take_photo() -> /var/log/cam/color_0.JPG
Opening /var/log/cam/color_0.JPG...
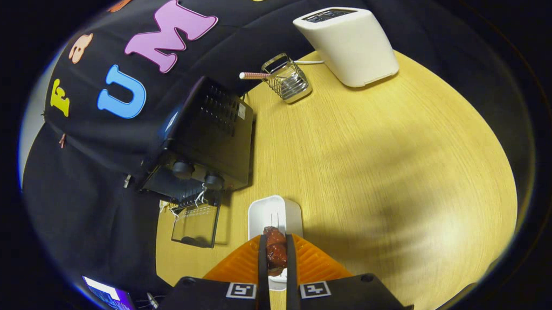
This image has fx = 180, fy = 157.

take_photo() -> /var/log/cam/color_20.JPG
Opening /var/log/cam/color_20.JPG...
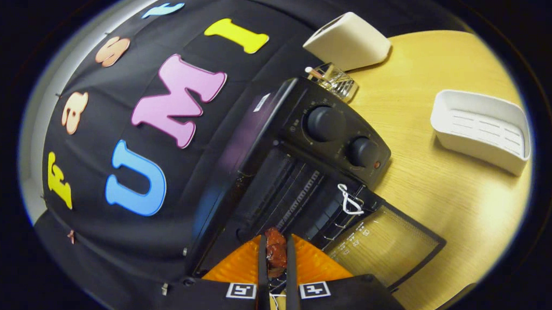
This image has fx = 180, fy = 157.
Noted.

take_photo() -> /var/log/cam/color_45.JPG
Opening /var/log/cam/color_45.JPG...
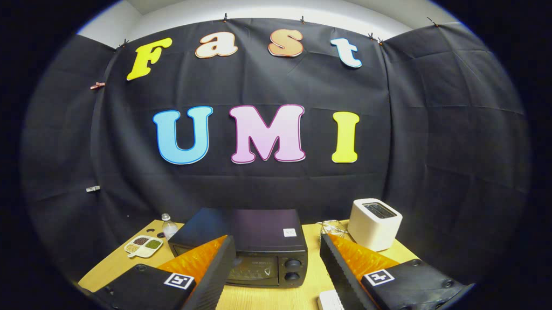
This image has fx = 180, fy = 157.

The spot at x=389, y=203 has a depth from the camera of 93.8 cm.
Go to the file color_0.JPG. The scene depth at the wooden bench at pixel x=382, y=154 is 21.5 cm.
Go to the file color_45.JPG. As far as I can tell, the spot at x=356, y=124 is 89.9 cm from the camera.
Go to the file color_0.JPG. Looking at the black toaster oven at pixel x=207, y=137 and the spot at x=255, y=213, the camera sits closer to the spot at x=255, y=213.
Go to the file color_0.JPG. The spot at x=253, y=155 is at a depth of 40.4 cm.
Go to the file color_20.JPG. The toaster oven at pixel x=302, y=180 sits 30.1 cm from the camera.
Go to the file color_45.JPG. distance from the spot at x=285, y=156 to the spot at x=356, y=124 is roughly 45.1 cm
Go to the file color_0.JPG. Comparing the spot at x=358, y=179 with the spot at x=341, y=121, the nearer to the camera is the spot at x=358, y=179.
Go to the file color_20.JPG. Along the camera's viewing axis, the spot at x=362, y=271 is 16.1 cm out.
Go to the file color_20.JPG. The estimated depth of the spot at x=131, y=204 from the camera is 54.9 cm.
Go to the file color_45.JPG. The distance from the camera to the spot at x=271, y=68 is 81.1 cm.
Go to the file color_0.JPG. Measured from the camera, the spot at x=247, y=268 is 8.0 cm away.
